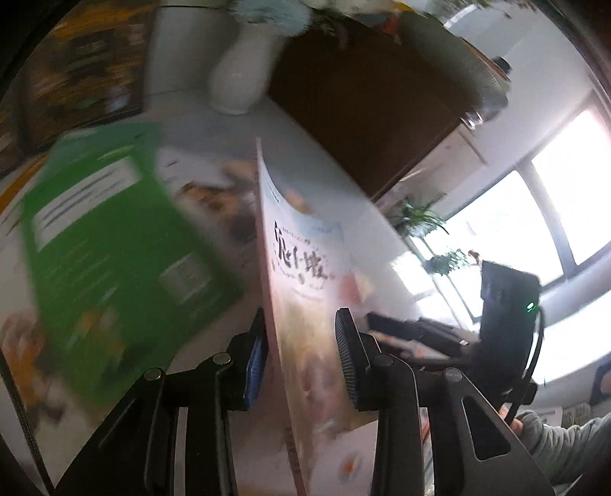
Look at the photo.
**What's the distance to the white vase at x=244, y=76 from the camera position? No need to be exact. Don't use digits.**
twenty-seven centimetres

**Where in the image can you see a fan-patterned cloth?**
can't see any fan-patterned cloth

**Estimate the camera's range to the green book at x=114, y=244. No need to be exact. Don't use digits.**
fourteen centimetres

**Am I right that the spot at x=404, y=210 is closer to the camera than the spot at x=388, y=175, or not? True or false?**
false

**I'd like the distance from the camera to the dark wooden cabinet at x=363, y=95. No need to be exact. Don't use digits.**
thirty centimetres

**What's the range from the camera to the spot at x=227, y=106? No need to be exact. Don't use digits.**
thirty-one centimetres

